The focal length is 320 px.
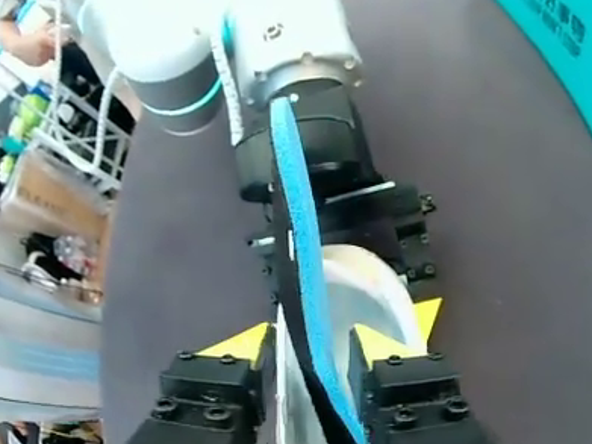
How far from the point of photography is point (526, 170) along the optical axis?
223 mm

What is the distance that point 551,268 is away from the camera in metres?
0.19

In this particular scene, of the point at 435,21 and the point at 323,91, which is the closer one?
the point at 323,91

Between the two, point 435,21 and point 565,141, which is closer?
point 565,141

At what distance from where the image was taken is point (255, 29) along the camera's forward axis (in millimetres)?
194

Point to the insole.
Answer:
(299, 202)

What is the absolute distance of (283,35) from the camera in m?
0.19

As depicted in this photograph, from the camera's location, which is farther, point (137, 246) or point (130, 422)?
point (137, 246)

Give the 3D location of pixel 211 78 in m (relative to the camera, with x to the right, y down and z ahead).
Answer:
(-0.079, -0.130, 0.264)

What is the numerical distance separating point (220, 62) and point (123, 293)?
33.3 cm

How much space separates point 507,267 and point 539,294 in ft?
0.12

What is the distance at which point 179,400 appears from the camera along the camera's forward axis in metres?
0.07

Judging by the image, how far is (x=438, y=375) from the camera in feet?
0.24

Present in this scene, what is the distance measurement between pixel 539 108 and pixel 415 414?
12.20 inches

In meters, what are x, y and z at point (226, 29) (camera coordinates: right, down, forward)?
(-0.058, -0.153, 0.218)

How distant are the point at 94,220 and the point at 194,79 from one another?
2.01 meters

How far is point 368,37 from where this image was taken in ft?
1.18

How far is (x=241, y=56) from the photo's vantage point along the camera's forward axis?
0.680ft
